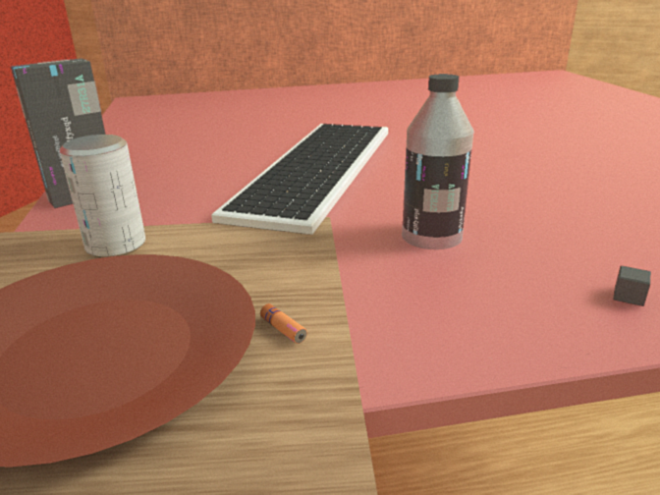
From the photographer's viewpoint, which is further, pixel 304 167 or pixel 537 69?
pixel 537 69

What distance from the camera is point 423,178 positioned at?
561mm

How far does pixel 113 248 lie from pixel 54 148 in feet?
0.678

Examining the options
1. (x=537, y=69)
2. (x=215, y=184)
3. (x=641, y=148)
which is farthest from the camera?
(x=537, y=69)

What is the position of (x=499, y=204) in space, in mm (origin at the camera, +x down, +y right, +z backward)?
(-55, 218, -699)

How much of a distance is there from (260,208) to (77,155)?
0.703ft

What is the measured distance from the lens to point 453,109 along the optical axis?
0.539m

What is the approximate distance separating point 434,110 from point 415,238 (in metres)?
0.138

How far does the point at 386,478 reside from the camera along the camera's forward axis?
1.393 meters

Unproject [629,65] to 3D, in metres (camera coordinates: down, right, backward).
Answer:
(-0.784, 1.286, -2.347)

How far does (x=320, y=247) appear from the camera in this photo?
0.602 m

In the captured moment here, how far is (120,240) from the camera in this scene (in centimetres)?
58.1

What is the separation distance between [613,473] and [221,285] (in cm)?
133.8

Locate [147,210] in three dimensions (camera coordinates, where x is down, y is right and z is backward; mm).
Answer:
(-48, -239, -705)

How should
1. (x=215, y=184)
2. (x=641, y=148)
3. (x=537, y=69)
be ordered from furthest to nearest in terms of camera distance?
1. (x=537, y=69)
2. (x=641, y=148)
3. (x=215, y=184)

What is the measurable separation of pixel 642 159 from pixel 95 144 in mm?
782

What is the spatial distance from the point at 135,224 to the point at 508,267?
0.401m

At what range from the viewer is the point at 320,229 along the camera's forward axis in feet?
2.114

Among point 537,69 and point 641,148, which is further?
point 537,69

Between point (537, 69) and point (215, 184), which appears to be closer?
point (215, 184)

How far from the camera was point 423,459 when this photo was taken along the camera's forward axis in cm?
144.7

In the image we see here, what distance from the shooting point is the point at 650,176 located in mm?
779

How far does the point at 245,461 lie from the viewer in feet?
1.126
